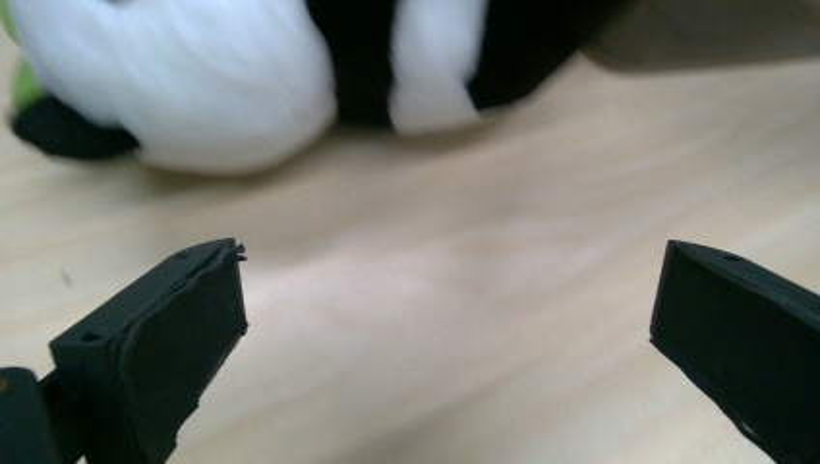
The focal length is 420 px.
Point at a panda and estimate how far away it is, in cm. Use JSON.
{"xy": [205, 84], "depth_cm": 13.2}
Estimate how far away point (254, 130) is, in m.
0.148
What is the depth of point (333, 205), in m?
0.190
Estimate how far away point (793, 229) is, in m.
0.199
